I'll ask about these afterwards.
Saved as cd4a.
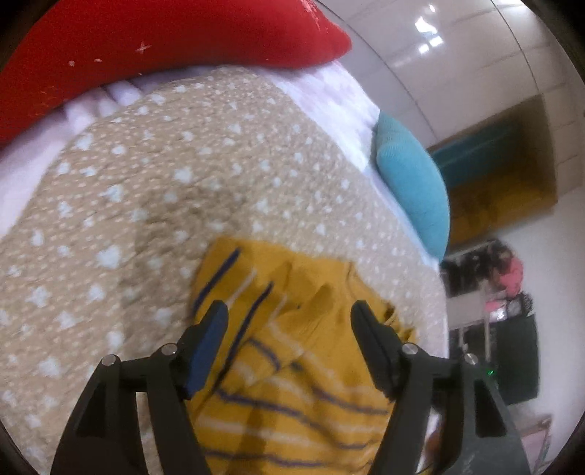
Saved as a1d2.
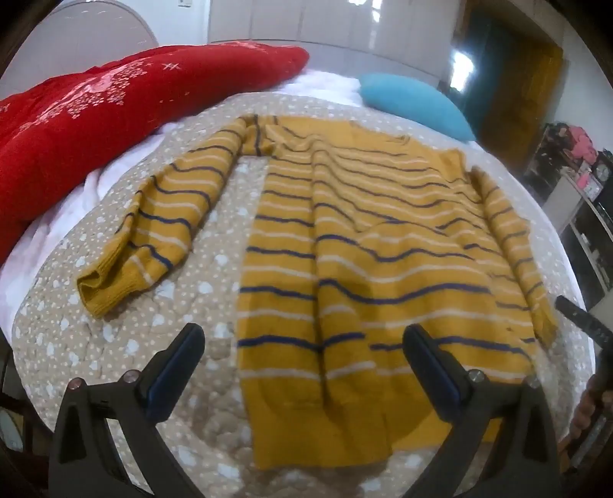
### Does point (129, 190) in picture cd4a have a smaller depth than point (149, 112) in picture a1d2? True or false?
true

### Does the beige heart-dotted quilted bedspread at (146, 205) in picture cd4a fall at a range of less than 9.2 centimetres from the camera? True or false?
false

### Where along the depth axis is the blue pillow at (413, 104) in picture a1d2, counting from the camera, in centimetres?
57.9 centimetres

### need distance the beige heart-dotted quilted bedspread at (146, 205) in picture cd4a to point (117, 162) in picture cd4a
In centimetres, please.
4.5 centimetres

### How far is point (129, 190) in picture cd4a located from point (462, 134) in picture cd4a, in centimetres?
226.7 centimetres

